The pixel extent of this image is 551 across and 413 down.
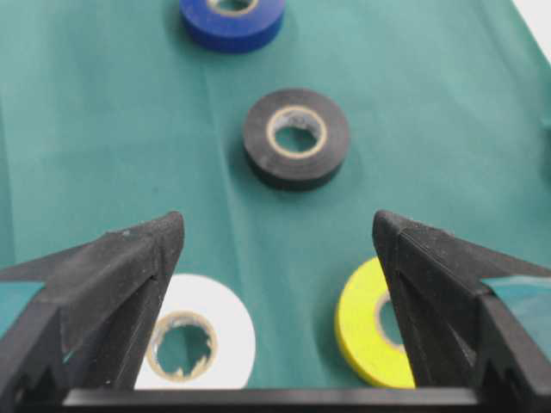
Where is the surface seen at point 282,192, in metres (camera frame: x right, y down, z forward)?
(0.009, -0.006, 0.341)

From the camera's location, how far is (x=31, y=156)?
344 mm

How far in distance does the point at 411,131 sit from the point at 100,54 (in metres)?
0.219

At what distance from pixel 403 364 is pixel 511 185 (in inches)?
5.64

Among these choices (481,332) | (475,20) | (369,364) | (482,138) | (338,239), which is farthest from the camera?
(475,20)

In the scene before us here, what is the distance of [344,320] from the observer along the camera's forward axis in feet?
0.955

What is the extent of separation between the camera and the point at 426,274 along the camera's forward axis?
0.120m

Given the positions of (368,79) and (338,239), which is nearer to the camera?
(338,239)

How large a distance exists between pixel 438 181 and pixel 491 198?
0.034 meters

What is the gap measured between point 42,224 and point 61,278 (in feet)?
0.784

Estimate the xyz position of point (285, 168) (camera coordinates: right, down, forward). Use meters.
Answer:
(0.011, -0.020, 0.327)

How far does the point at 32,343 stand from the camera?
90 millimetres

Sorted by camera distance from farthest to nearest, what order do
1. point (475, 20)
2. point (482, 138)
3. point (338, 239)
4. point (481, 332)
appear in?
point (475, 20)
point (482, 138)
point (338, 239)
point (481, 332)

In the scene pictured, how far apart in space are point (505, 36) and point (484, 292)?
14.09 inches

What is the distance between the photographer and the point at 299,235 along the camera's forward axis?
329 millimetres

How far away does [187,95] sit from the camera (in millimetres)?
368

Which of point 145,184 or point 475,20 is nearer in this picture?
point 145,184

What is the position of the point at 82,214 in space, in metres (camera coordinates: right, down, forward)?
(-0.111, 0.007, 0.329)

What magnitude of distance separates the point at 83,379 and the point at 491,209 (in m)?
0.285

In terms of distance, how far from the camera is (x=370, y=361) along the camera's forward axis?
282 mm

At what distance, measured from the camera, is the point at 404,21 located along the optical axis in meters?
0.402

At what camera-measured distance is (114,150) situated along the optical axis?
1.143 ft
